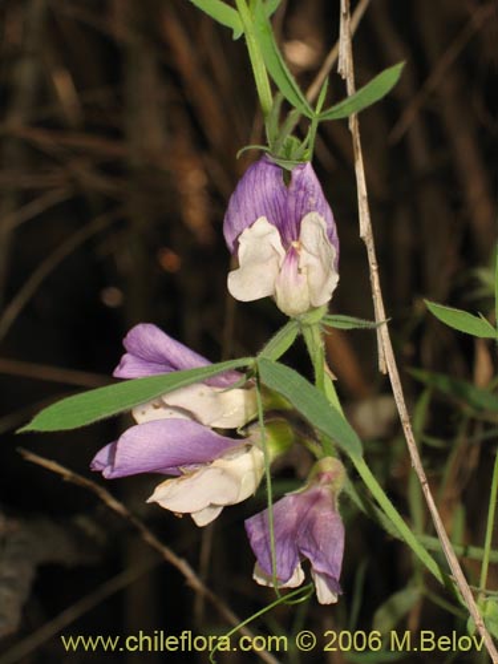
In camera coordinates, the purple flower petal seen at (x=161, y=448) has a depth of 28 centimeters.
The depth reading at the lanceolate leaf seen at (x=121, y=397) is 26 centimeters.
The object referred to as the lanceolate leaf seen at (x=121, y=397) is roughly 4 centimeters long.
